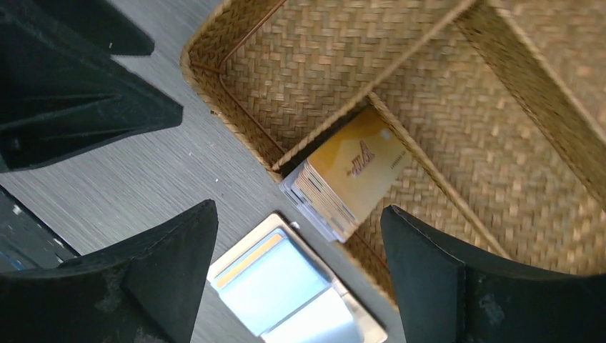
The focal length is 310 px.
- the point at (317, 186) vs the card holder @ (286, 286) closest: The point at (317, 186)
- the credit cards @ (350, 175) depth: 217mm
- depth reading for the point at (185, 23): 263mm
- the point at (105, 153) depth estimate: 300mm
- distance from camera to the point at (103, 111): 143mm
